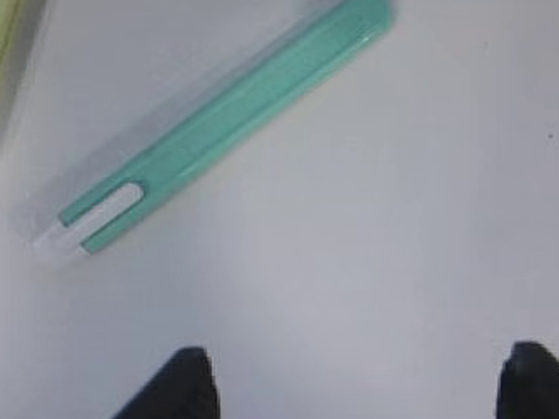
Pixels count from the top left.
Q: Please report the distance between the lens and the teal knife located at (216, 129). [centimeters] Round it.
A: 25
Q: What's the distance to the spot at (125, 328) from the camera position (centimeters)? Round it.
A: 27
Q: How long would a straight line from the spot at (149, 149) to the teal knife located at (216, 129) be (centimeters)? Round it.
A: 2
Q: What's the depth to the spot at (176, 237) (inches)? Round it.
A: 10
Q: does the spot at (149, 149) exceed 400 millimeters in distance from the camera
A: no
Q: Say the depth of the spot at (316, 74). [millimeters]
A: 245
